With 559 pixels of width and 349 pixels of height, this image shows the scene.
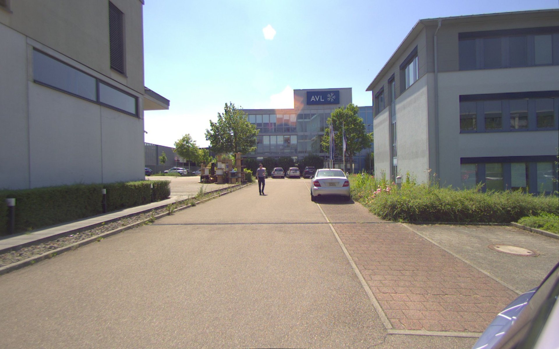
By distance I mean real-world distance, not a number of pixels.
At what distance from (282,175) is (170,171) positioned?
98.5 feet

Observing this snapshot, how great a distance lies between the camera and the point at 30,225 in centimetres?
652

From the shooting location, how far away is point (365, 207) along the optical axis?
10689 mm

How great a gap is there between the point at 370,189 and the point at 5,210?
12.2 metres

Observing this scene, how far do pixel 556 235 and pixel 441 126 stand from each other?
33.2 ft

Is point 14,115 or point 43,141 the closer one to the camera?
point 14,115

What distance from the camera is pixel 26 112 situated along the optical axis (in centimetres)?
774

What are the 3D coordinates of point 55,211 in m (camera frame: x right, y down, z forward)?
(-5.45, 0.96, 7.14)

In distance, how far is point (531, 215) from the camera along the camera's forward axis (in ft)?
24.8

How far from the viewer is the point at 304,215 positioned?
29.4ft

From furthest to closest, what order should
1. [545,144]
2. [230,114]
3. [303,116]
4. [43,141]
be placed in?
[303,116], [230,114], [545,144], [43,141]

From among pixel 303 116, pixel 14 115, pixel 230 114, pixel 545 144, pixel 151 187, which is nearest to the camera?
pixel 14 115

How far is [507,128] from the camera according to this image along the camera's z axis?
15.1 meters

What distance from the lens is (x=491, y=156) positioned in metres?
15.0

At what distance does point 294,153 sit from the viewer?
5017cm

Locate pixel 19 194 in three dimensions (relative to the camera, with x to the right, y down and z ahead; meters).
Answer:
(-5.56, 0.49, 6.26)

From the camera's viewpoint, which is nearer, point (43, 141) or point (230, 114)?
point (43, 141)

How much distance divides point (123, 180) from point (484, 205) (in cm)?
1272

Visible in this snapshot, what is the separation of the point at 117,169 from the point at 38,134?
3686 mm

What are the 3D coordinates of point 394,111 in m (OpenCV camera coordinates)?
(9.22, -4.49, 22.53)

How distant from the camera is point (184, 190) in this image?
18.5 meters

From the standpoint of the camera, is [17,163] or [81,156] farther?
[81,156]

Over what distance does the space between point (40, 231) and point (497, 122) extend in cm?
1942
